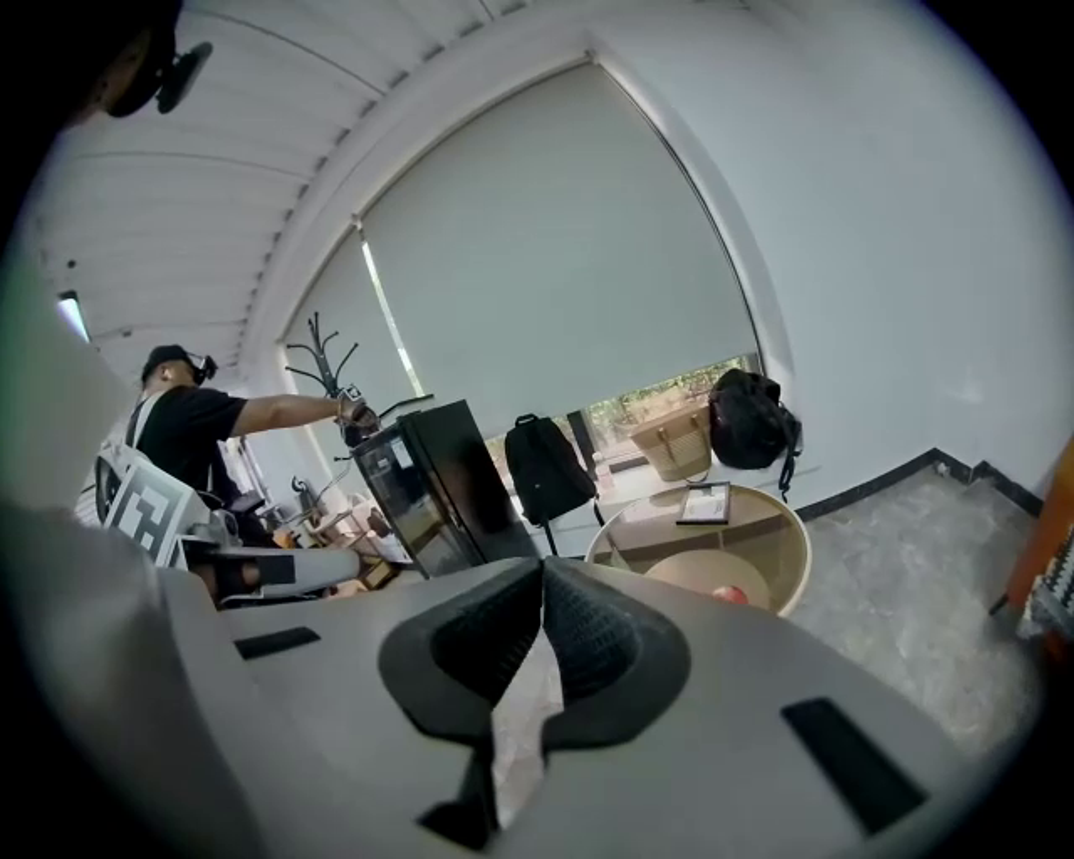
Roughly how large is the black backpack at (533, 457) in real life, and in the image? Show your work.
Actual span: about 48.6 cm
Opposite edges: (515, 428), (567, 510)
Apparent span = sqrt((567 - 515)^2 + (510 - 428)^2) = 97 px
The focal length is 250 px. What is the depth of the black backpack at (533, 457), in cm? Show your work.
Distance = focal length * actual span / apparent span = 250 * 48.6 / 97 = 125.3 cm
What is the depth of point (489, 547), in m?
1.049
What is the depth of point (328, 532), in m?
2.068
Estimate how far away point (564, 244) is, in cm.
107.3
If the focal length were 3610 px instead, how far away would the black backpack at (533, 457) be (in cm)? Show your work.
Distance = focal length * actual span / apparent span = 3610 * 48.6 / 97 = 1808.7 cm
